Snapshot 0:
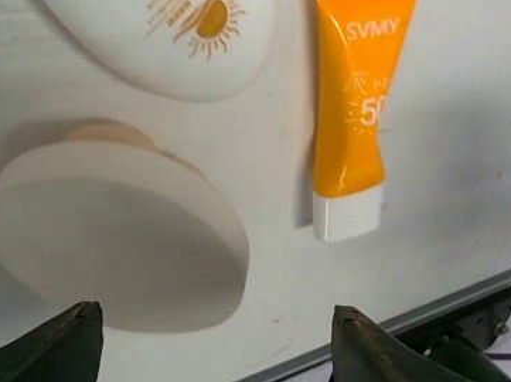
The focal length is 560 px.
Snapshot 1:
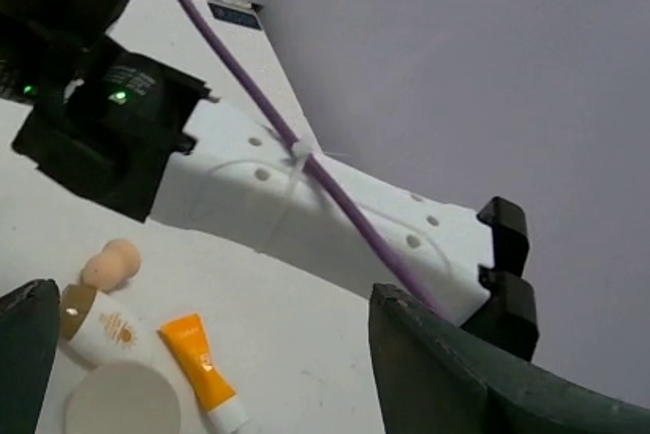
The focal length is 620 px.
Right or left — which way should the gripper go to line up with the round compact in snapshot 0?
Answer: left
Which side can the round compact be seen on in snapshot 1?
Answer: left
